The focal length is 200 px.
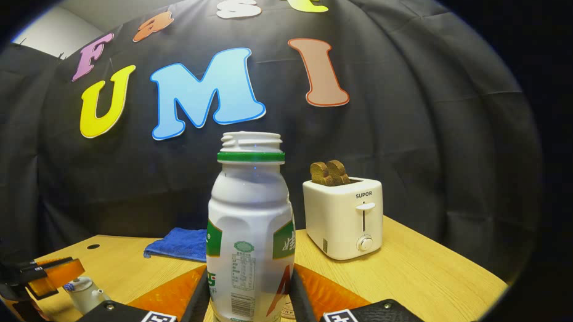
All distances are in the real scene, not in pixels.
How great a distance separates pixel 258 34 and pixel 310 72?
0.866ft

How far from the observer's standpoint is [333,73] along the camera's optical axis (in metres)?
0.582

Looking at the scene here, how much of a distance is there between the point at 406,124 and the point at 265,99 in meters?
0.441

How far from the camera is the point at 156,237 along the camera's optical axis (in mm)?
511

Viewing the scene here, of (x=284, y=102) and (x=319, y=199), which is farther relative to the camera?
(x=284, y=102)

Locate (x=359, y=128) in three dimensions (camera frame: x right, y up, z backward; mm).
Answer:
(231, 118, -579)

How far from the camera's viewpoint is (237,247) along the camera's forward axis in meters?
0.085

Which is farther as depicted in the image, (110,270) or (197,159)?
(197,159)

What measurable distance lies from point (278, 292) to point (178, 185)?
51.8cm

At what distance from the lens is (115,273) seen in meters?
0.241

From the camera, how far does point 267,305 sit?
9.1 cm

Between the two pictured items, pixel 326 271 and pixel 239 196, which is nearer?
pixel 239 196

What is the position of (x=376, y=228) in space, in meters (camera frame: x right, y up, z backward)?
(0.176, -0.135, -0.324)

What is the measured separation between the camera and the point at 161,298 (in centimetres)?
6.3

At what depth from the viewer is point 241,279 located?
85mm

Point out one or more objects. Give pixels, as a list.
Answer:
- uncapped water bottle (249, 246)
- table (406, 276)

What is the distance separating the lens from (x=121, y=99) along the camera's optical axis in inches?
18.93

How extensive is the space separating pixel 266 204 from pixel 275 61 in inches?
23.94
